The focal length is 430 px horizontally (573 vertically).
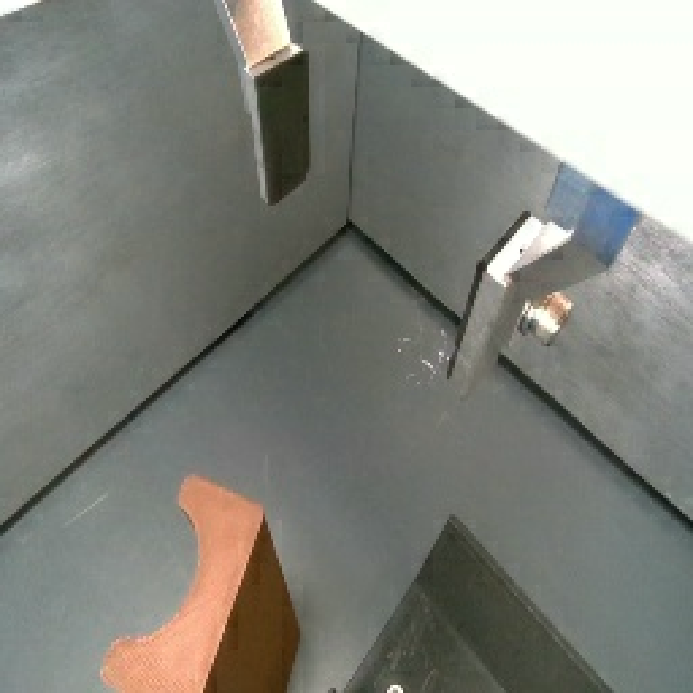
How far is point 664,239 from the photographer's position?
278 mm

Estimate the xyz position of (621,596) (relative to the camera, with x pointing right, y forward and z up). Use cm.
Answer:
(17.6, 26.0, -11.5)

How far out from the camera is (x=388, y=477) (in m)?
0.30

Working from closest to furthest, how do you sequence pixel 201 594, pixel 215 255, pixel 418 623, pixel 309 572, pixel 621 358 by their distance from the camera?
pixel 201 594 → pixel 418 623 → pixel 309 572 → pixel 621 358 → pixel 215 255

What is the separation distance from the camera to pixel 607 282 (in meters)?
0.30

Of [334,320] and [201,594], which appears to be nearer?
[201,594]

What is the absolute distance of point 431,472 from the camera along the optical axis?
0.984ft

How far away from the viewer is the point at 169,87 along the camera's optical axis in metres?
0.32

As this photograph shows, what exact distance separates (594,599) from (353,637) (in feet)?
0.49

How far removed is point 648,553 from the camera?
10.71 inches

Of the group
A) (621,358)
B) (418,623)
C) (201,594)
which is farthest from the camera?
(621,358)

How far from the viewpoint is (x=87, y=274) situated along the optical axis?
300mm

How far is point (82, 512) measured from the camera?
28.9 cm

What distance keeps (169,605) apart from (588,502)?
0.28m

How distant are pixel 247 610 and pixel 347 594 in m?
0.14

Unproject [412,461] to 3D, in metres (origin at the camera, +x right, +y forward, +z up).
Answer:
(0.053, 0.304, -0.060)

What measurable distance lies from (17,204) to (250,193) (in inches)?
6.44

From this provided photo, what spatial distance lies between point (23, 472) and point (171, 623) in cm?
23.4

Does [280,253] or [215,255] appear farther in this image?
[280,253]

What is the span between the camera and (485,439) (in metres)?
0.31

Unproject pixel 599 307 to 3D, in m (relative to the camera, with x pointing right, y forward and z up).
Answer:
(0.186, 0.300, 0.023)

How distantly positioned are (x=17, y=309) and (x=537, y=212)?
37.3cm

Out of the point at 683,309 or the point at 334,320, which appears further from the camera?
the point at 334,320
